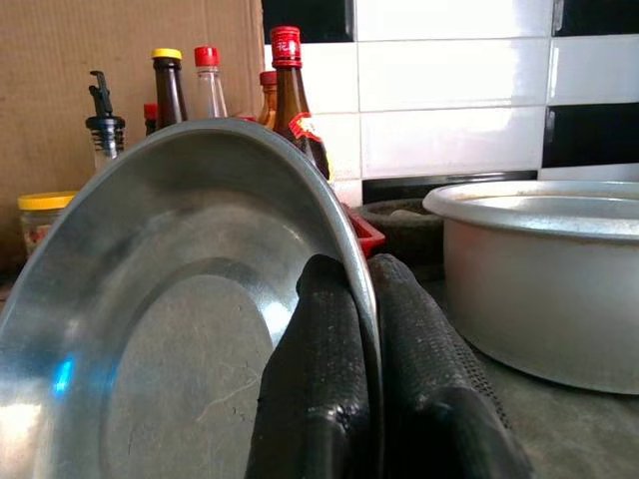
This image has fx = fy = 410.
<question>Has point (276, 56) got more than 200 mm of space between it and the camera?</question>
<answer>yes</answer>
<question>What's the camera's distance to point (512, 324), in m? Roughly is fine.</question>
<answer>approximately 0.28 m</answer>
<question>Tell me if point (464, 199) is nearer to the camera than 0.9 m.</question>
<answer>yes</answer>
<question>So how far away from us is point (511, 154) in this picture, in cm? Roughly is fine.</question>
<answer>approximately 64 cm</answer>
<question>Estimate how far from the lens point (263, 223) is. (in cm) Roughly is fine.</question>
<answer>approximately 15 cm</answer>
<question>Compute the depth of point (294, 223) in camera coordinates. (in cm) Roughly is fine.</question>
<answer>approximately 14 cm</answer>
